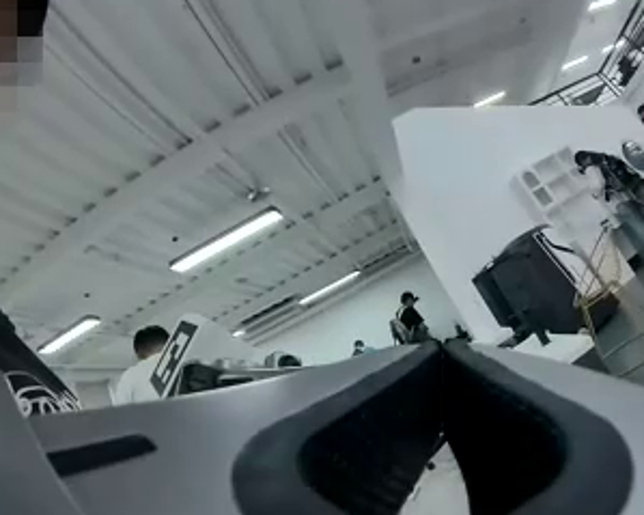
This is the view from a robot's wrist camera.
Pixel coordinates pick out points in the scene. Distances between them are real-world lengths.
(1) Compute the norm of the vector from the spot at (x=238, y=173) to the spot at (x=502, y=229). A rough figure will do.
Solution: Approximately 9 ft
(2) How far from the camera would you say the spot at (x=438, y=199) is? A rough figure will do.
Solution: Approximately 11 ft
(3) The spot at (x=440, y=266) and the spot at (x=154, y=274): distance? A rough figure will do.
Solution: Approximately 10 ft
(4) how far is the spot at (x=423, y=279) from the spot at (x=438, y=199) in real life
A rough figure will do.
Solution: Approximately 6 ft
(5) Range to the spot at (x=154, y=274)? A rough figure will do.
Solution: Approximately 13 ft
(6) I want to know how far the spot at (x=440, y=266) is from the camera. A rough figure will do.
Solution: Approximately 10 ft
